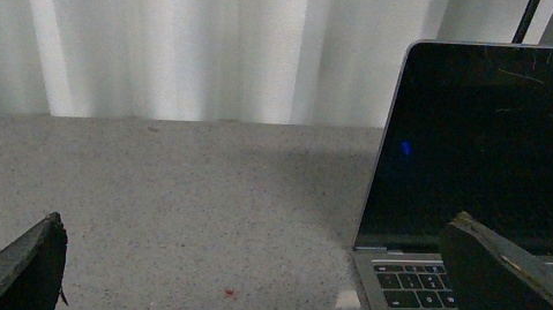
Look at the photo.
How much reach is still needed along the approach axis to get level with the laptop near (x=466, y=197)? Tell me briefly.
Looks like 9.4 inches.

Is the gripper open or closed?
open

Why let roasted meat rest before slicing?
Resting helps the meat keep its juices when it is cut.

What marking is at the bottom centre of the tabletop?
a small red spot

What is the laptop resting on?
a grey speckled surface

